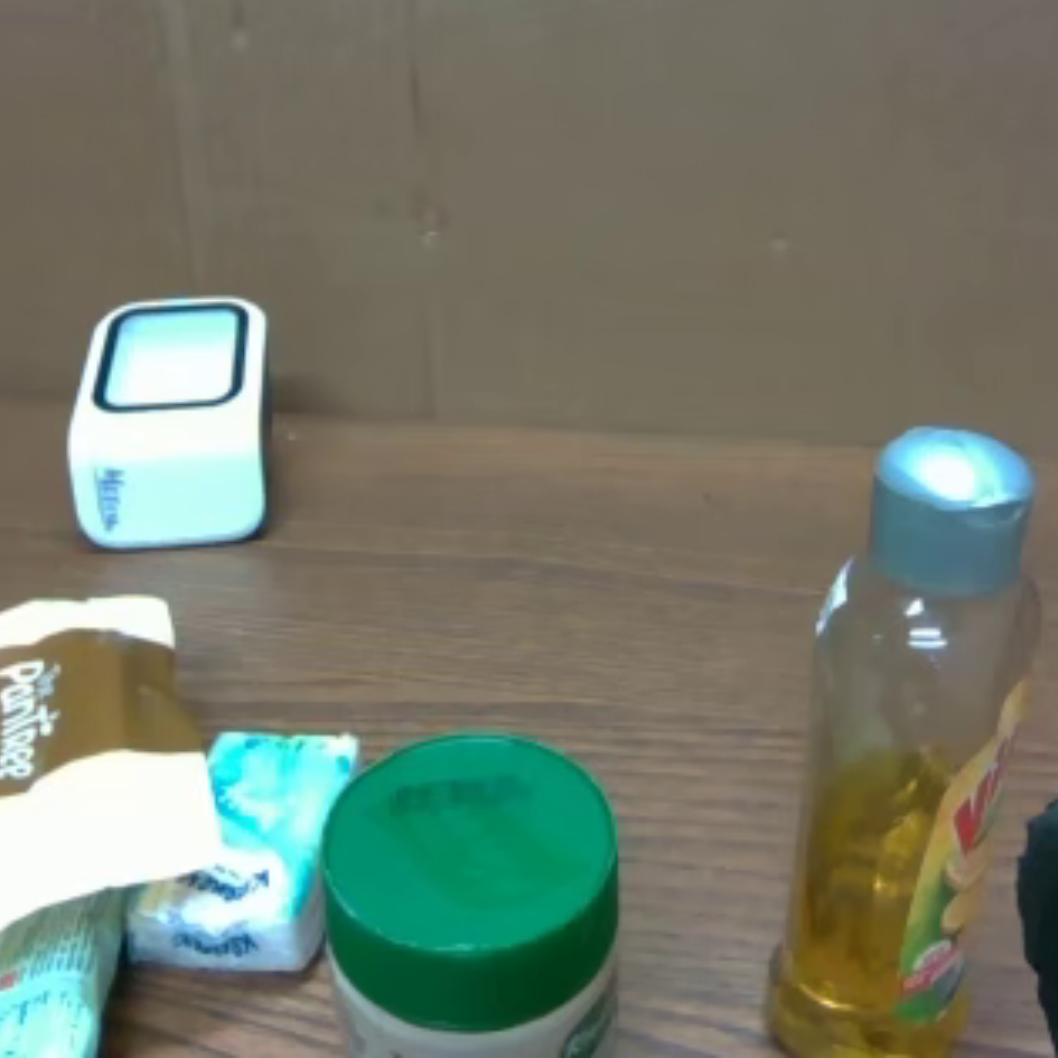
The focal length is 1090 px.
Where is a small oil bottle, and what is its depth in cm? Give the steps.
Pixel: (915, 760)
Endpoints: (812, 733), (1001, 759)
Size in pixels = sqrt((1001 - 812)^2 + (759 - 733)^2) = 191 px
True size ≈ 3.9 cm
Depth = focal length * true size / size in pixels = 1090 * 3.9 / 191 = 22.3 cm
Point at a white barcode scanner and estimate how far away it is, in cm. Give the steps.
Pixel: (169, 421)
Endpoints: (72, 423), (267, 423)
Size in pixels = 267 - 72 = 195 px
True size ≈ 9.1 cm
Depth = focal length * true size / size in pixels = 1090 * 9.1 / 195 = 50.9 cm
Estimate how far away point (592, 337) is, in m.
0.617
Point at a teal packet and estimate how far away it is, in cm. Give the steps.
Pixel: (246, 841)
Endpoints: (216, 970), (268, 734)
Size in pixels = sqrt((268 - 216)^2 + (970 - 734)^2) = 242 px
True size ≈ 7.1 cm
Depth = focal length * true size / size in pixels = 1090 * 7.1 / 242 = 32.0 cm
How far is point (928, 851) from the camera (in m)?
0.237
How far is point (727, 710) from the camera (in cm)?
40.3
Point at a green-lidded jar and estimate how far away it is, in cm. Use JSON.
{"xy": [475, 888], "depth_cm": 22.1}
